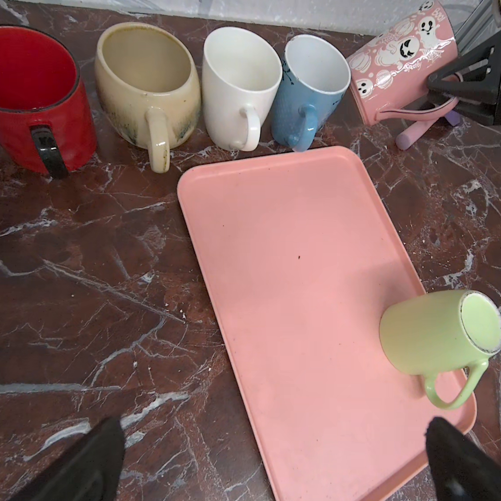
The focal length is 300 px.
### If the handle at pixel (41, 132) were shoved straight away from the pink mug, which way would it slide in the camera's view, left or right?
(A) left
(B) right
A

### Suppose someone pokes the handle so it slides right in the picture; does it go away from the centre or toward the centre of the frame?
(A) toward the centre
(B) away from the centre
A

